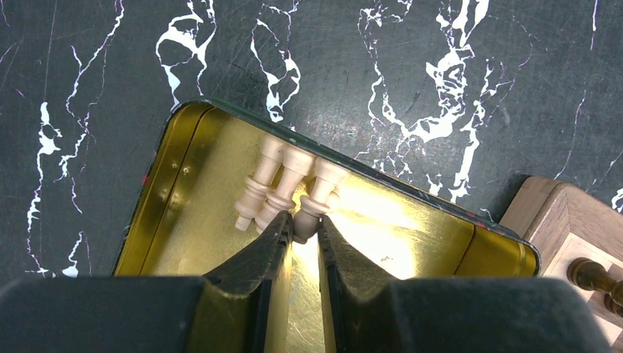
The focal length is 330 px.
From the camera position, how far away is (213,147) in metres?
0.173

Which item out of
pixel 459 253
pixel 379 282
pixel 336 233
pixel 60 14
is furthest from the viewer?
pixel 459 253

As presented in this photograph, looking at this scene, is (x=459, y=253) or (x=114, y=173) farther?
(x=459, y=253)

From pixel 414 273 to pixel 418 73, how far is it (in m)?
0.115

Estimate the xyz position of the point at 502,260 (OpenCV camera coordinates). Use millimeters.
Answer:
(96, 42, 164)

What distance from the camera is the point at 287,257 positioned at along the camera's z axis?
0.349ft

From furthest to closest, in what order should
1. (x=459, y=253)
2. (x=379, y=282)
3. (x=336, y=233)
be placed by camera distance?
(x=459, y=253) > (x=336, y=233) > (x=379, y=282)

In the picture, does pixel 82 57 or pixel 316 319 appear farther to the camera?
pixel 316 319

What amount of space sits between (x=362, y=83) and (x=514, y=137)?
9.6 centimetres

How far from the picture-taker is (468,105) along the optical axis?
18.7 centimetres

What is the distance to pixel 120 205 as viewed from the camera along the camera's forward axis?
0.580 ft

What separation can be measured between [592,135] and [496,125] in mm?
62

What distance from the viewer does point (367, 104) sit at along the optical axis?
18.1cm

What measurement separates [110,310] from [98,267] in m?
0.184

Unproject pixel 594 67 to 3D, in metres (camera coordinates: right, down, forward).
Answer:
(0.164, -0.063, 0.190)

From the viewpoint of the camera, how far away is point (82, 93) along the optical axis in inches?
6.56

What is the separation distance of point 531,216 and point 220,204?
0.169 meters

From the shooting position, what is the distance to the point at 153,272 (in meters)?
0.181

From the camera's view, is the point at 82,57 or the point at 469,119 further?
the point at 469,119

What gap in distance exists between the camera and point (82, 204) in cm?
17.5

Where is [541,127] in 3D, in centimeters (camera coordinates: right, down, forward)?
(13.5, -2.8, 19.3)

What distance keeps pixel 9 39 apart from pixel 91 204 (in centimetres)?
8.9

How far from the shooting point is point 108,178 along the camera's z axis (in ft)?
0.571
